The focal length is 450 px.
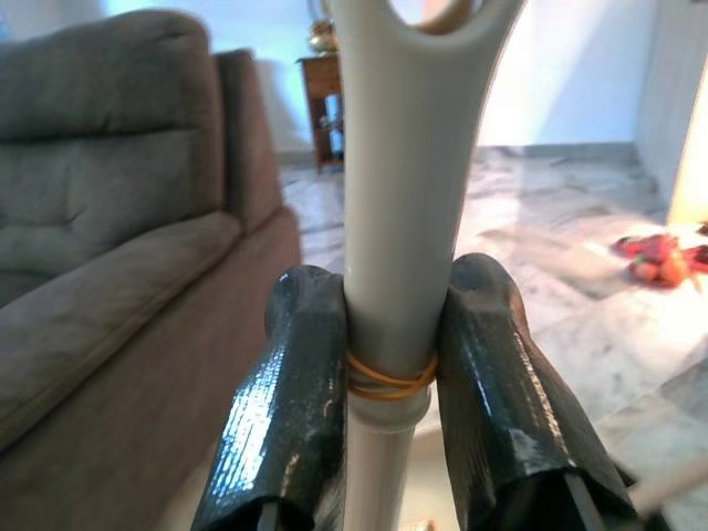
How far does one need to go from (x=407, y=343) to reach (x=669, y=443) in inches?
44.39

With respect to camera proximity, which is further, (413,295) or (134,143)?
(134,143)

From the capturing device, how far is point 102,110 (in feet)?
2.92

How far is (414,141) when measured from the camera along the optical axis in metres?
0.06

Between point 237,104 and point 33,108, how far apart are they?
422 mm

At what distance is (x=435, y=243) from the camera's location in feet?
0.25

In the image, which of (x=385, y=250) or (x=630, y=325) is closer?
(x=385, y=250)

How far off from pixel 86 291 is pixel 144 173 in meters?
0.25

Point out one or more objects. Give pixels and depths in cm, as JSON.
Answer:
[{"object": "grey handle", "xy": [388, 220], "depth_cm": 7.2}]

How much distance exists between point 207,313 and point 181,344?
0.07m

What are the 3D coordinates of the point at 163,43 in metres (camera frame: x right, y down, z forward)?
(-0.369, -0.419, 0.852)

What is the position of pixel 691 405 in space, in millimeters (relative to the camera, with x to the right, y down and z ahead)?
(758, 321, 1017)

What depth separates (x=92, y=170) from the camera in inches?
36.64

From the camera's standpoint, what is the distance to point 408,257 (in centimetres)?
7.6

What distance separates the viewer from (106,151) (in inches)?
36.08

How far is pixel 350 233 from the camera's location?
0.256 feet

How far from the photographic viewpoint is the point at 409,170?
2.60 inches

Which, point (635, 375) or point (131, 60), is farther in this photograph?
point (635, 375)
